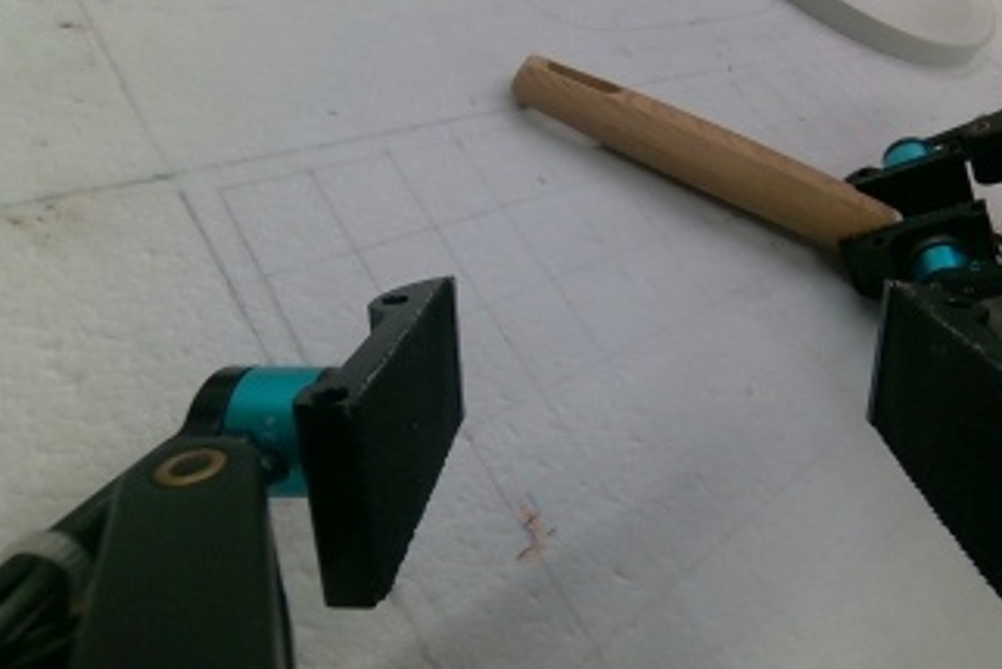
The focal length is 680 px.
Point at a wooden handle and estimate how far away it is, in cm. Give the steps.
Pixel: (661, 135)
Edge pixels: (521, 71), (866, 230)
Size in pixels = √((866 - 521)² + (230 - 71)²) = 380 px
Physical size ≈ 11.3 cm
Distance = focal length · physical size / size in pixels = 680 · 11.3 / 380 = 20.2 cm
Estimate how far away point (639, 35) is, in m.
0.24
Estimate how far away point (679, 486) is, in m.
0.15
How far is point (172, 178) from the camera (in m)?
0.14
